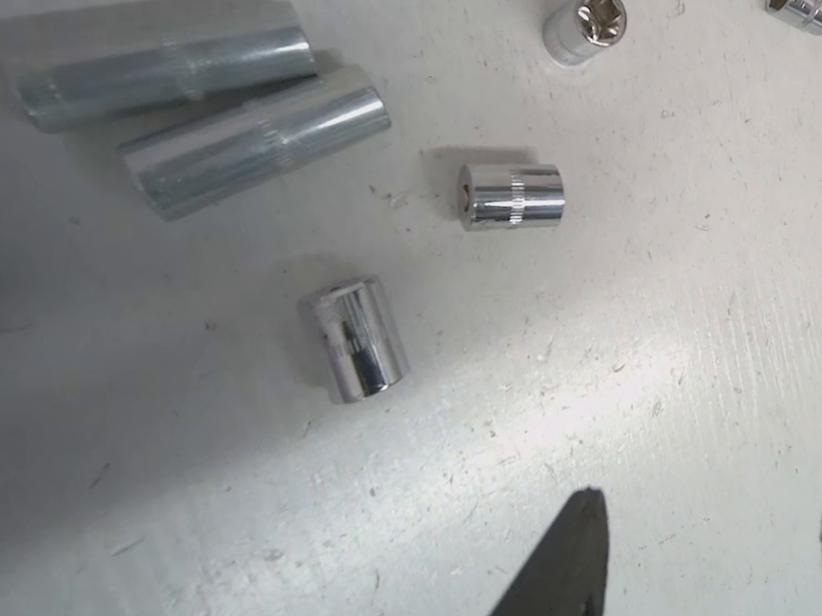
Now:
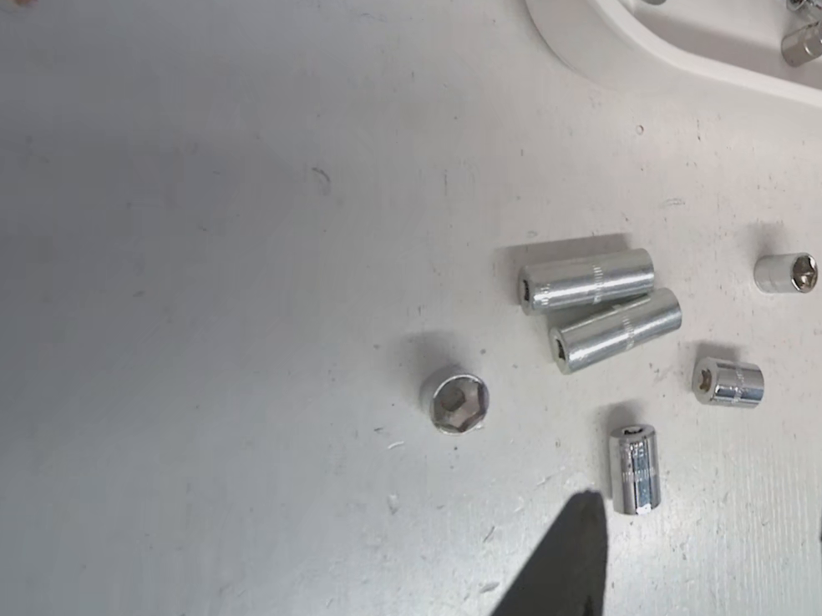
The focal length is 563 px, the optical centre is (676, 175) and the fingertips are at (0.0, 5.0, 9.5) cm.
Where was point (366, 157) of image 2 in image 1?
out of view
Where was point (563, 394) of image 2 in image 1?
[198, 251]
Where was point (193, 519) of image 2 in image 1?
out of view
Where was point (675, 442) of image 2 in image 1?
[445, 292]
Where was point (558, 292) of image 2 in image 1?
[86, 83]
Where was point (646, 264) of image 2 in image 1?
[287, 27]
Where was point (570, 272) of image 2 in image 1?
[113, 50]
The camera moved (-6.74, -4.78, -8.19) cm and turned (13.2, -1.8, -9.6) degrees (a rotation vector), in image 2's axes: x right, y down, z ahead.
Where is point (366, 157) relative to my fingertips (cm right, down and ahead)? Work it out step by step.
In image 1: out of view, so can't triangulate
Estimated depth: about 17.9 cm
Right of the camera = (x - centre x) * depth / focal length = (366 - 676) * 17.9 / 563 = -9.9 cm
Down from the camera = (y - centre y) * depth / focal length = (157 - 175) * 17.9 / 563 = -0.6 cm
Offset = (right, down, depth) - fingertips = (-9.9, -0.6, 17.9) - (0.0, 5.0, 9.5) = (-9.9, -5.6, 8.4) cm
If I closed now, would that point be between the fingertips? no
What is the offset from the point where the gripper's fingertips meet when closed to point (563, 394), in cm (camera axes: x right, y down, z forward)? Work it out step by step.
In image 1: (198, 251)
Lens distortion: small
With the camera's turn undone = (198, 251) rotated by (-13.2, 1.8, 9.6) degrees = (192, 302)
Parallax in x = 192 - 563 = -371 px
Pixels from centre = 192 - 676 = -484 px
Depth = (focal length * move right - pixels from centre * move ahead) / parallax = (563 * (-6.74) - (-484) * (-8.19)) / (-371) = (-3794.62 - 3963.96) / (-371) = -7758.58 / (-371) = 20.9 cm
Right of the camera: about -4.2 cm
Down from the camera: about 7.6 cm
Offset = (right, down, depth) - fingertips = (-4.2, 7.6, 20.9) - (0.0, 5.0, 9.5) = (-4.2, 2.6, 11.4) cm
If I closed now, would that point be between the fingertips? no
